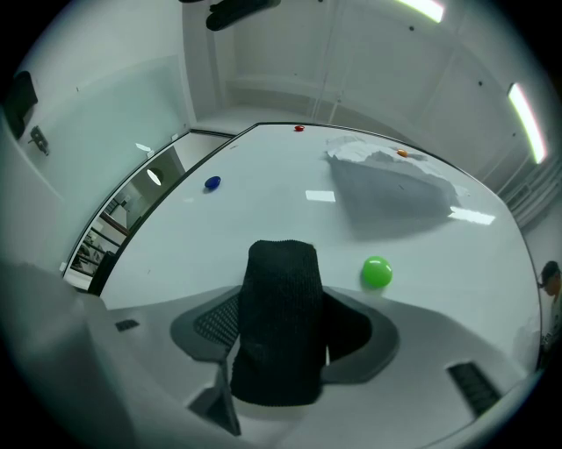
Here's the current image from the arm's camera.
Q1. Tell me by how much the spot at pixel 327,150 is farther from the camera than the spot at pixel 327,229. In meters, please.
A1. 0.096 meters

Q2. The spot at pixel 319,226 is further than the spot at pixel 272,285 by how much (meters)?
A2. 0.046 meters

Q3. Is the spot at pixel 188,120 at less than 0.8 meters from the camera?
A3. no

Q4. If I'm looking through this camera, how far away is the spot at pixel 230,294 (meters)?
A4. 0.087 meters

